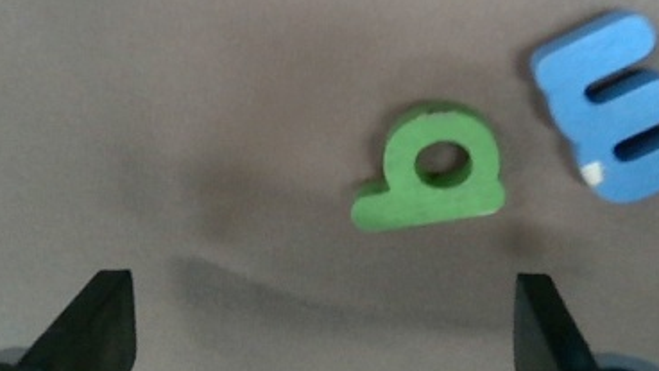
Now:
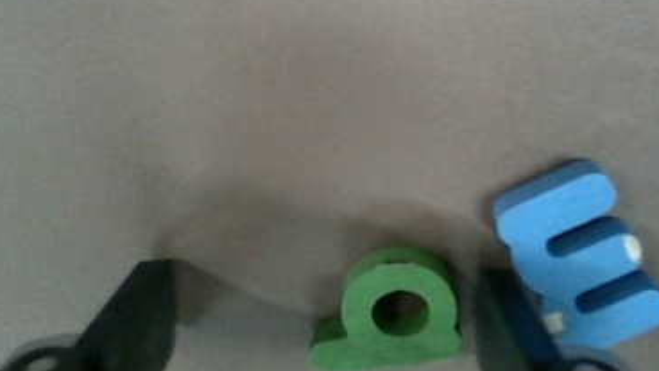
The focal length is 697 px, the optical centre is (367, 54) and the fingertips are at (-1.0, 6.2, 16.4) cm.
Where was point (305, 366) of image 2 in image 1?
[346, 230]
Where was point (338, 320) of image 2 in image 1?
[380, 176]
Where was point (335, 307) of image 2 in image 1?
[377, 163]
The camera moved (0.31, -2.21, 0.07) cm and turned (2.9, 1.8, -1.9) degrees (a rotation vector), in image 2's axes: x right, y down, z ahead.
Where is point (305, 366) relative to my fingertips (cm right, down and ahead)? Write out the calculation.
Match in image 1: (346, 230)
Lens distortion: small
Corrected for the turn = (346, 230) rotated by (-2.9, -1.8, 1.9) degrees = (317, 267)
Shift in y = 267 - 366 = -99 px
Pixels from centre = 267 - 54 = 213 px
Depth = (focal length * move down - pixels from centre * move ahead) / shift = (697 * (-2.21) - 213 * 0.07) / (-99) = (-1540.37 - 14.91) / (-99) = -1555.28 / (-99) = 15.7 cm
Right of the camera = (x - centre x) * depth / focal length = (305 - 367) * 15.7 / 697 = -1.4 cm
Down from the camera = (y - centre y) * depth / focal length = (366 - 54) * 15.7 / 697 = 7.0 cm
From the fingertips = (right, down, depth) - fingertips = (-1.4, 7.0, 15.7) - (-1.0, 6.2, 16.4) = (-0.4, 0.8, -0.7) cm
Between the fingers? yes
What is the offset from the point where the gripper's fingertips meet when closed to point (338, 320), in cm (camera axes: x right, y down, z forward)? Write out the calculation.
Match in image 1: (380, 176)
Lens distortion: small
Corrected for the turn = (380, 176) rotated by (-2.9, -1.8, 1.9) degrees = (353, 213)
Shift in y = 213 - 320 = -107 px
Pixels from centre = 213 - 54 = 159 px
Depth = (focal length * move down - pixels from centre * move ahead) / shift = (697 * (-2.21) - 159 * 0.07) / (-107) = (-1540.37 - 11.13) / (-107) = -1551.5 / (-107) = 14.5 cm
Right of the camera = (x - centre x) * depth / focal length = (338 - 367) * 14.5 / 697 = -0.6 cm
Down from the camera = (y - centre y) * depth / focal length = (320 - 54) * 14.5 / 697 = 5.5 cm
From the fingertips = (right, down, depth) - fingertips = (-0.6, 5.5, 14.5) - (-1.0, 6.2, 16.4) = (0.4, -0.7, -1.9) cm
Between the fingers? yes
